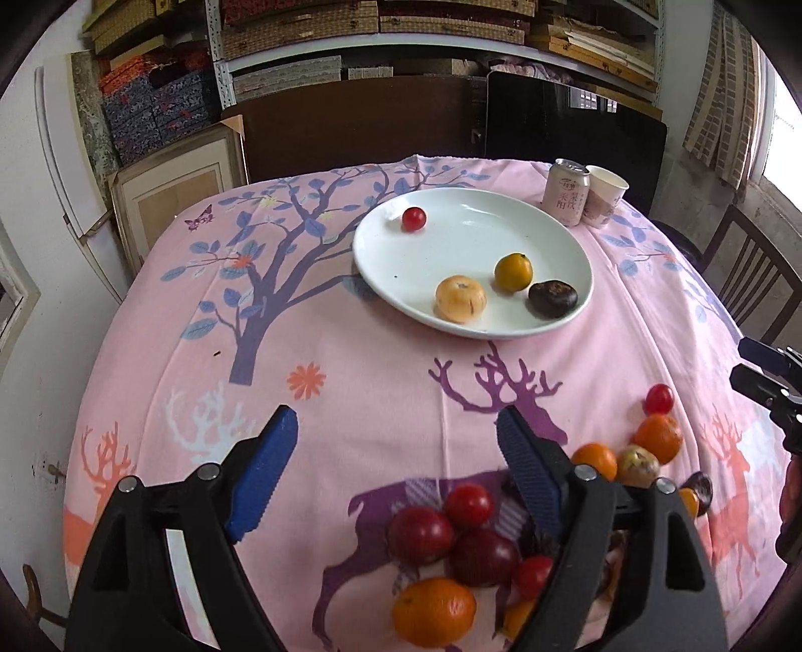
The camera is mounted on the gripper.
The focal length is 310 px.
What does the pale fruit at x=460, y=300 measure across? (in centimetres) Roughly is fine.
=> About 4 cm, judging by the image.
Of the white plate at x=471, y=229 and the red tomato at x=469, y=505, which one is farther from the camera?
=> The white plate is further.
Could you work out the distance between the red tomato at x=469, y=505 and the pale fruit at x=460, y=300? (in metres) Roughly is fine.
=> Looks like 0.15 m.
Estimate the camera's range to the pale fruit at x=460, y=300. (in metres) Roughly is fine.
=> Approximately 0.24 m.
